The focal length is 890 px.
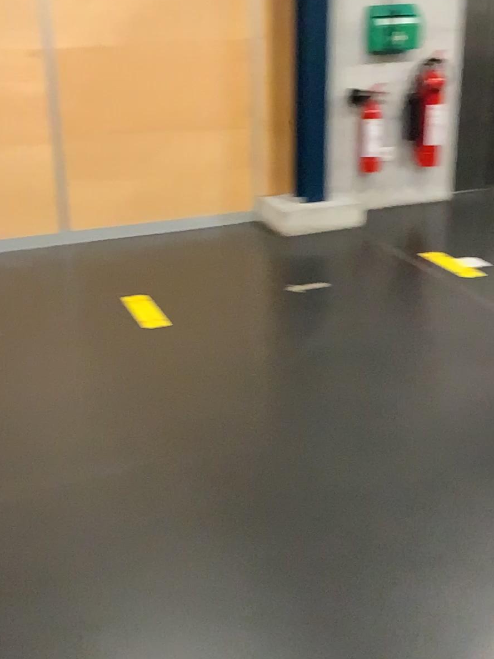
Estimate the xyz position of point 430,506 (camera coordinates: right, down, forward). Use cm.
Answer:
(51, 49, 254)

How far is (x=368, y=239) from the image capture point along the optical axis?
479 centimetres

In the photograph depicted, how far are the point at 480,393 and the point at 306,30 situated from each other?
8.20 ft

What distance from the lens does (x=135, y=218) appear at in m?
4.94

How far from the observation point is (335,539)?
2405 millimetres

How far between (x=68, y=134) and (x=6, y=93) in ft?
1.28

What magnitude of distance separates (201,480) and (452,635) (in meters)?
0.88

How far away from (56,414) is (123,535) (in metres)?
0.76

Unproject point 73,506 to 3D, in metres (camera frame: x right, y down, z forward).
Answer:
(-0.50, 0.50, 2.56)

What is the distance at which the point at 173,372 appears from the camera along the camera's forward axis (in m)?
3.37

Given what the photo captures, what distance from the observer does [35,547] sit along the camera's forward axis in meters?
2.38

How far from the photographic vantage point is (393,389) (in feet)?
10.5

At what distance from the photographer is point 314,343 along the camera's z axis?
3.60m

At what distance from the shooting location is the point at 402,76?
4.83 meters

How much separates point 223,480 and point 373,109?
2.87m

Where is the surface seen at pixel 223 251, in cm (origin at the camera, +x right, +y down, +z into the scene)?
(-13, -41, 469)

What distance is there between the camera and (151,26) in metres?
4.63
